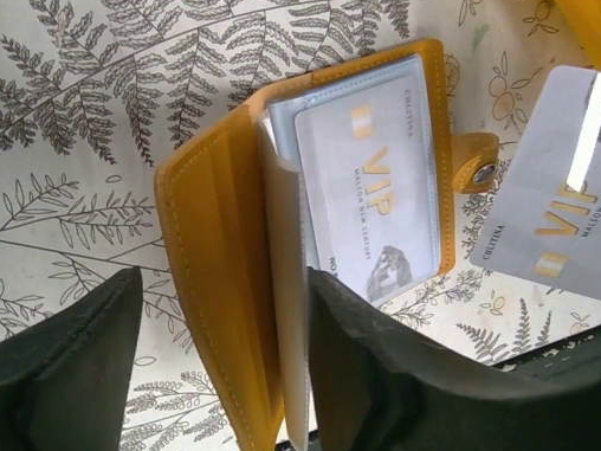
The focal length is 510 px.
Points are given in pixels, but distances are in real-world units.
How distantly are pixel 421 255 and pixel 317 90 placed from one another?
8.8 cm

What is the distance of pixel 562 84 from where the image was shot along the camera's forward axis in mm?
165

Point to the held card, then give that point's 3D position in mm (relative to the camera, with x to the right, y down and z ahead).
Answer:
(590, 200), at (97, -8, 185)

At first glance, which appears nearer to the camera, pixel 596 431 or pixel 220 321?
pixel 596 431

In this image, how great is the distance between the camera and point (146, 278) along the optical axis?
177 millimetres

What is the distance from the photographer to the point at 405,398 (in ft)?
0.226

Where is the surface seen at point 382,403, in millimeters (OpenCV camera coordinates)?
(12, 26, 78)

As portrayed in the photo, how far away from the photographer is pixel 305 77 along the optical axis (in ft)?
0.597

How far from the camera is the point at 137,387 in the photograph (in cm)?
18.8

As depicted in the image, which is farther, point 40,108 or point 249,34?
point 249,34

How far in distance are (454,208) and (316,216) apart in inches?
3.01

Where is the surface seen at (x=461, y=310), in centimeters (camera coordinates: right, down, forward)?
(7.8, 4.2, 26.5)

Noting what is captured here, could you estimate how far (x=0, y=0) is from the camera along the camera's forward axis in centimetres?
13.0

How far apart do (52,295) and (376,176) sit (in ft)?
0.408

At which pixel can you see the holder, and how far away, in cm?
(218, 270), 12.7 cm

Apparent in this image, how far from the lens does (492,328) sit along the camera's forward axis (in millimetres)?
282

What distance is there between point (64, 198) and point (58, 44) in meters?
0.047

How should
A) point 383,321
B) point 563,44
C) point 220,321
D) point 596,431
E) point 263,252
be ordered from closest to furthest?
point 596,431
point 383,321
point 220,321
point 263,252
point 563,44

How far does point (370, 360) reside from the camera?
0.084 metres
